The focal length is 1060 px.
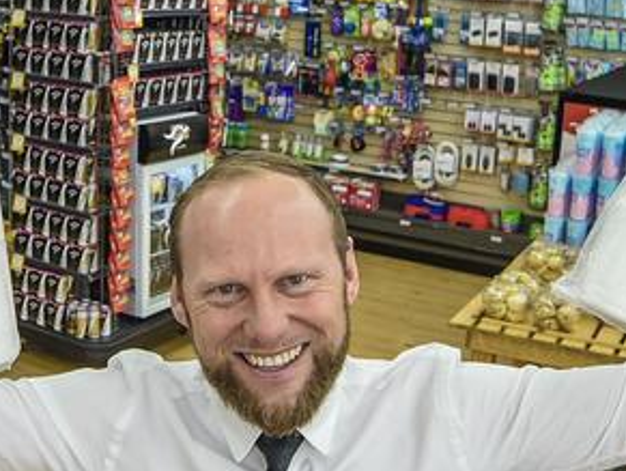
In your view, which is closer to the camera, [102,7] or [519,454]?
[519,454]

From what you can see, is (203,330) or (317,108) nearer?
(203,330)

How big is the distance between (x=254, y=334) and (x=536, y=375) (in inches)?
20.3

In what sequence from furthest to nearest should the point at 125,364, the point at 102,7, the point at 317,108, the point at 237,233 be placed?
1. the point at 317,108
2. the point at 102,7
3. the point at 125,364
4. the point at 237,233

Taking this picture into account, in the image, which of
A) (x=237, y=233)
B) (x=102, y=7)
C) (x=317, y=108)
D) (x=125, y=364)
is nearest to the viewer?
(x=237, y=233)

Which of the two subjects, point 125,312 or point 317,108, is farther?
point 317,108

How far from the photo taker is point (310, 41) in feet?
29.0

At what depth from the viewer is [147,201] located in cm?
576

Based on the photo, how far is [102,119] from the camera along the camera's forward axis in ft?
18.2

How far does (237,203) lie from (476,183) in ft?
24.3

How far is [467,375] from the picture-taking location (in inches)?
67.6

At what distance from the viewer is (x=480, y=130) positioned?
27.8 feet

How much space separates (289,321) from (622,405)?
54cm

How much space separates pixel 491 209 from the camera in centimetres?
871

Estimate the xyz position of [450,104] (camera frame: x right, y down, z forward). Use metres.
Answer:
(1.10, -1.06, 8.63)

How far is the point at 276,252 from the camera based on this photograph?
1.45 meters

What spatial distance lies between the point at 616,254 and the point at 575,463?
351 millimetres

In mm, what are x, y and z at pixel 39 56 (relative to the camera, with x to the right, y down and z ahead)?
(-1481, -965, 5596)

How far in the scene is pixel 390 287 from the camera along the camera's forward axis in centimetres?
781

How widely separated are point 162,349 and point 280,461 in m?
4.76

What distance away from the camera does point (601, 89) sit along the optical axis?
502 centimetres

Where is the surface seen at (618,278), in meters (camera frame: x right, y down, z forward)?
(0.43, 0.06, 1.56)

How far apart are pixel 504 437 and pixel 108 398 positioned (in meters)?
0.61
